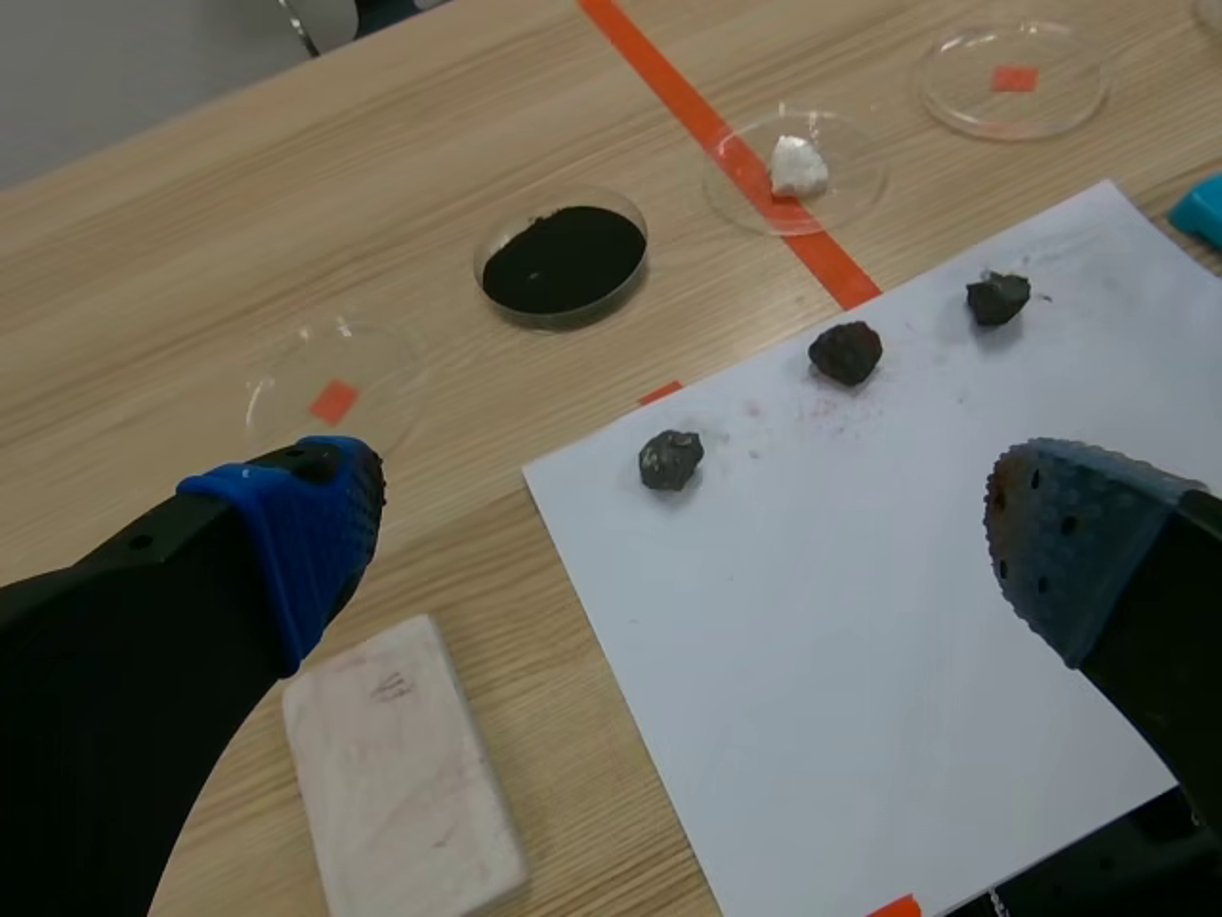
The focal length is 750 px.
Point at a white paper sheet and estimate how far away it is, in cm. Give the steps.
Pixel: (867, 740)
Opposite edges: (867, 382), (1086, 832)
Span in pixels = √((1086 − 867)² + (832 − 382)²) = 500 px
True span ≈ 17.7 cm
Depth = focal length × true span ÷ span in pixels = 750 × 17.7 ÷ 500 = 26.6 cm
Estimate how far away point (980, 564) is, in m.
0.271
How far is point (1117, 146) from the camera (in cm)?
36.0
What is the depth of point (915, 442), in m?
0.300
